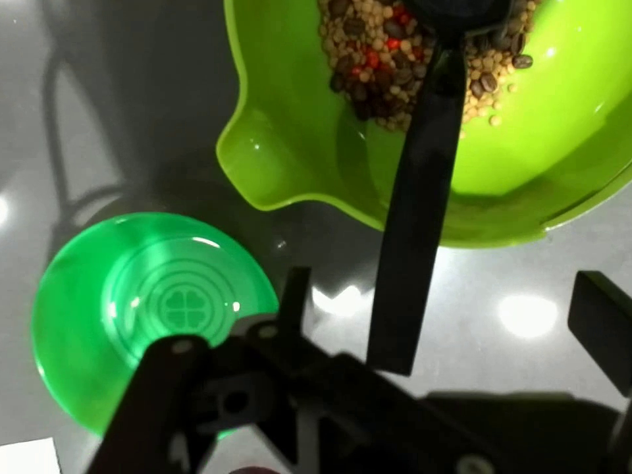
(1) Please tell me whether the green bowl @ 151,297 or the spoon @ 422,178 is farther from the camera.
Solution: green bowl
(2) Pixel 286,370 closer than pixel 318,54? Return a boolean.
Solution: True
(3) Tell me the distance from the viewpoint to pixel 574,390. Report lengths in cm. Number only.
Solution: 28.2
